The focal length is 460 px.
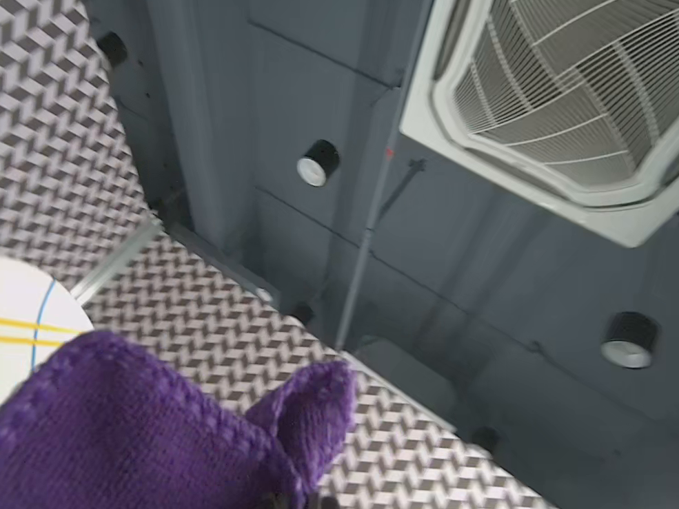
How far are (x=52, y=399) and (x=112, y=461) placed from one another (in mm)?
17

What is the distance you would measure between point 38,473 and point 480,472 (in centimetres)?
92.1

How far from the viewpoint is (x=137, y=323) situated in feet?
2.678

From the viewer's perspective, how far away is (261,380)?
787 millimetres

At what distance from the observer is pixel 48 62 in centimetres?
58.6

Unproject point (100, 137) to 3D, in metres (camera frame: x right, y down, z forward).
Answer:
(-0.414, -0.189, 0.732)

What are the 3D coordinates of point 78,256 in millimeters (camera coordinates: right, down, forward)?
(-499, 6, 810)

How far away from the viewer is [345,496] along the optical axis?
0.806 meters

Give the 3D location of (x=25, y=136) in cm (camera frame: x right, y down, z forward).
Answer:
(-46.2, -16.4, 60.3)

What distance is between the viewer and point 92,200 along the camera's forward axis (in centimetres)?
77.8

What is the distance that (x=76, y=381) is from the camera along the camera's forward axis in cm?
8.6

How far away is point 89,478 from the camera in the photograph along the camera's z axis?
8.6 cm

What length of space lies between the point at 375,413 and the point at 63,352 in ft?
2.731

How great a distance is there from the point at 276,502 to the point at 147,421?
0.030 m

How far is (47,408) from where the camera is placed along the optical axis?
82 mm

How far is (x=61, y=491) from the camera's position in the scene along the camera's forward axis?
8.2 cm
